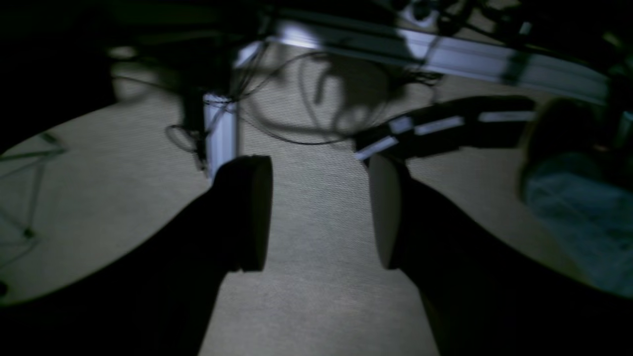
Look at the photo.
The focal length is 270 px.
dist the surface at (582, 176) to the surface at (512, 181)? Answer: 14.0 centimeters
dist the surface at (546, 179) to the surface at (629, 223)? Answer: 15.9 centimeters
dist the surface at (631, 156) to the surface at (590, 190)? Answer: 8.5 centimeters
